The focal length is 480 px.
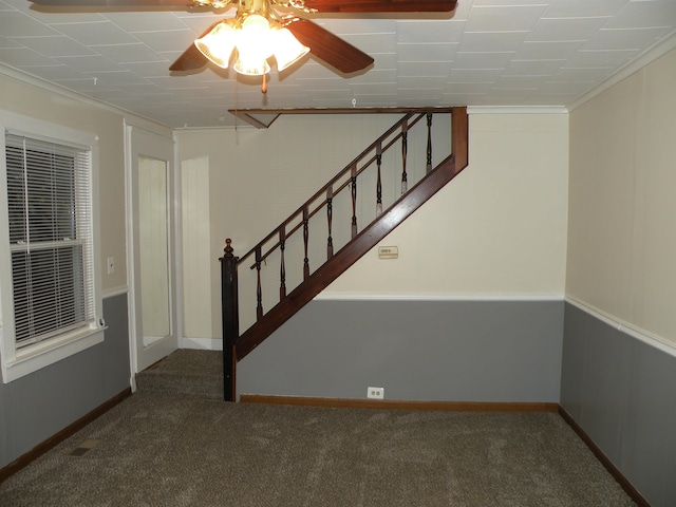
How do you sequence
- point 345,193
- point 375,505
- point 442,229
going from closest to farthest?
point 375,505 < point 442,229 < point 345,193

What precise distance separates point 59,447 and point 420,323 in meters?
2.72

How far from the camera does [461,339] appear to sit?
3.87m

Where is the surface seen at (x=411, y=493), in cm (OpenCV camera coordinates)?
(42, 136, 273)

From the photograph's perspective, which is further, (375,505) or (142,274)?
(142,274)

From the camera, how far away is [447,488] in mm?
2787

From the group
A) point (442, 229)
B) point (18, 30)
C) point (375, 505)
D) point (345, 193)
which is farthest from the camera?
point (345, 193)

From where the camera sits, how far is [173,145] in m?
4.78

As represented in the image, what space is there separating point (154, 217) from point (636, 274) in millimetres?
4013

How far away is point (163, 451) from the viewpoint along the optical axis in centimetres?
319

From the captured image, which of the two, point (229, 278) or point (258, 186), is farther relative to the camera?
point (258, 186)

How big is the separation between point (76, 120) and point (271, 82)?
1472mm

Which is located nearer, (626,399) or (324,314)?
(626,399)

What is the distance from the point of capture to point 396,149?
445 cm

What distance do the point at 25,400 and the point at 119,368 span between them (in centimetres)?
101

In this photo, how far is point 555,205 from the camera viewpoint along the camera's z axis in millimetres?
3770

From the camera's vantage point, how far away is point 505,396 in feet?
12.7

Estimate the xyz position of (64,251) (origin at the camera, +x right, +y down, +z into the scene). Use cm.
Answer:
(-189, -1, 333)

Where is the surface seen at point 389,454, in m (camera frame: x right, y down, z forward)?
(0.34, 1.33, 3.18)

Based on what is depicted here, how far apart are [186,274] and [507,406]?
3.26 m

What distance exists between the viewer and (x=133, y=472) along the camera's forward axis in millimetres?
2932

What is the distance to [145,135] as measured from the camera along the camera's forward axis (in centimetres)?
426

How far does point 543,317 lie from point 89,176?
3617 millimetres
